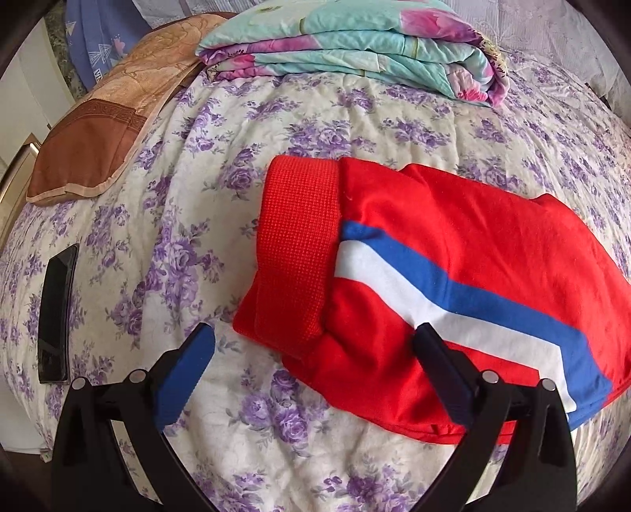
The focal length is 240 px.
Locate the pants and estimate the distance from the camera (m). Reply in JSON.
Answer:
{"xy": [454, 276], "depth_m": 0.118}

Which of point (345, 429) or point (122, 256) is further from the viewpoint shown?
point (122, 256)

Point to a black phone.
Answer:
[55, 311]

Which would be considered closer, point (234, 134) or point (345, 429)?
point (345, 429)

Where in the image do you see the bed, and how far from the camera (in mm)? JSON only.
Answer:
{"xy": [276, 130], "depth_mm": 199}

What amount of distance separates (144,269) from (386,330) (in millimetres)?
172

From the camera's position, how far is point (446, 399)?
67mm

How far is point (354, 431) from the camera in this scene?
0.343ft

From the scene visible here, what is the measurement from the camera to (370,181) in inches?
4.06

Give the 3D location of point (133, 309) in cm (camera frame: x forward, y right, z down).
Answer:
(14.2, -13.4, 3.8)

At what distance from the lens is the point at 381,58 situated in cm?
21.6

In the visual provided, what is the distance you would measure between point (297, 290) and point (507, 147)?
268mm

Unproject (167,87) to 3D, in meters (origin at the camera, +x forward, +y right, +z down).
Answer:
(0.245, -0.220, -0.258)

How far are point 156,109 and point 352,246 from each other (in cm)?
34.1

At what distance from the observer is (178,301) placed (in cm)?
13.7

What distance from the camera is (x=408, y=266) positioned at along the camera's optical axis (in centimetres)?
10.4

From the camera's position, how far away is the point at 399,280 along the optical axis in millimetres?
100

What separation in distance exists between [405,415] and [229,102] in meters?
0.323

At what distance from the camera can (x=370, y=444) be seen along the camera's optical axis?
10.0cm

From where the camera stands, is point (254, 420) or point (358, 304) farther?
point (254, 420)

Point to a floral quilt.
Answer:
(355, 43)
